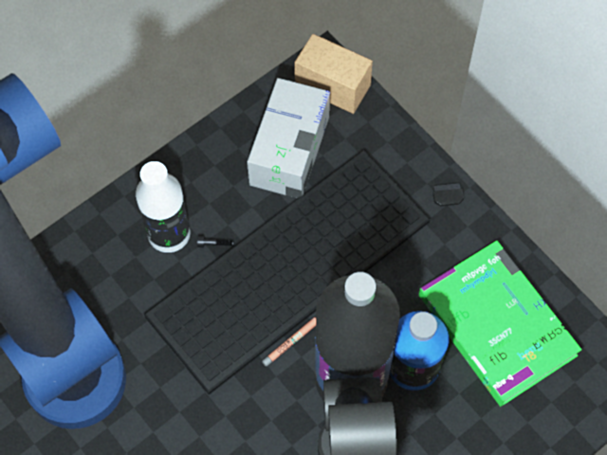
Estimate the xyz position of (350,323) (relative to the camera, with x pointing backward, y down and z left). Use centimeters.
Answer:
(-128.0, 9.8, -4.8)

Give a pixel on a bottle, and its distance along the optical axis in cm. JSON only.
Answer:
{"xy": [355, 330], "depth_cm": 128.4}

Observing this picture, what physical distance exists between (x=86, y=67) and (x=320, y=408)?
4.758 ft

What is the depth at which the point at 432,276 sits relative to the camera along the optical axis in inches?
62.53

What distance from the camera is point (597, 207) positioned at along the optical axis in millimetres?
2195

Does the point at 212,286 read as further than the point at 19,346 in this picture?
Yes

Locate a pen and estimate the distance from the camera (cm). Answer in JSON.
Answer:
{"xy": [289, 342], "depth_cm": 154.5}

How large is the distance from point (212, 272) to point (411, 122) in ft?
1.11

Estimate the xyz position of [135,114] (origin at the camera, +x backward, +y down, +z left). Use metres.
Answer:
(-2.712, -0.244, 0.362)

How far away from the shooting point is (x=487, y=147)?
7.904 ft

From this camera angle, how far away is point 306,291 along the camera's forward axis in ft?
5.13

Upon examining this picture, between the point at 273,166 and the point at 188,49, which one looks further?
the point at 188,49

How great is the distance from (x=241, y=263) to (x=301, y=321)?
4.17 inches

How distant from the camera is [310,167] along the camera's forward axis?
1.63 m

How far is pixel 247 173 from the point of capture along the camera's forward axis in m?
1.65

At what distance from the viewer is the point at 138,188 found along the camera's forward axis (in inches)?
58.84

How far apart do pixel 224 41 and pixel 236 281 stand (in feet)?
4.30

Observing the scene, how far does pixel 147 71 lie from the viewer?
275.5 cm

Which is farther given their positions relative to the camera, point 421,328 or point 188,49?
point 188,49
